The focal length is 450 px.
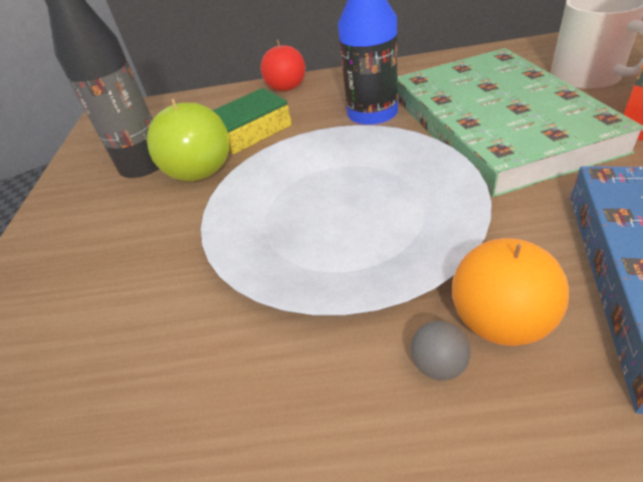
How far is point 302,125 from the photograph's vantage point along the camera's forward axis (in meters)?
0.549

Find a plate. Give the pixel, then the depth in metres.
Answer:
(346,220), 0.407 metres

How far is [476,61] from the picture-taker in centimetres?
54.8

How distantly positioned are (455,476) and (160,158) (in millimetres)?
375

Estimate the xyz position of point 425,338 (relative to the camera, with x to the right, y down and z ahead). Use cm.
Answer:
(6.3, 6.0, 27.4)

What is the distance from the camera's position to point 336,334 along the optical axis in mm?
325

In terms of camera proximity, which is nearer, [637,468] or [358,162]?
[637,468]

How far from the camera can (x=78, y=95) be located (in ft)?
1.477

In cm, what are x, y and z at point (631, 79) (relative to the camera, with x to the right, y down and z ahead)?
(36.1, -18.8, 52.4)

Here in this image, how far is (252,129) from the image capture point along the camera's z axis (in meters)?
0.517

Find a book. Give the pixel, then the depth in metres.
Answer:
(514, 119), 0.445 metres

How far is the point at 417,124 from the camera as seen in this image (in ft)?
1.692

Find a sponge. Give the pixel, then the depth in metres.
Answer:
(253, 118), 0.511 metres

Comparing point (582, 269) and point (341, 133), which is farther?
point (341, 133)

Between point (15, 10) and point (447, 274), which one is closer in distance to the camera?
point (447, 274)

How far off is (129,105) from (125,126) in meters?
0.021

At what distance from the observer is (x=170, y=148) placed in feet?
1.439

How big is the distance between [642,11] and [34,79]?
2.546 meters

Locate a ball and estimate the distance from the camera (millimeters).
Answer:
(440, 350), 267 millimeters

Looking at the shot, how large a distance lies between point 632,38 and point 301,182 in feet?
1.295

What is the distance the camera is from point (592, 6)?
0.528 metres
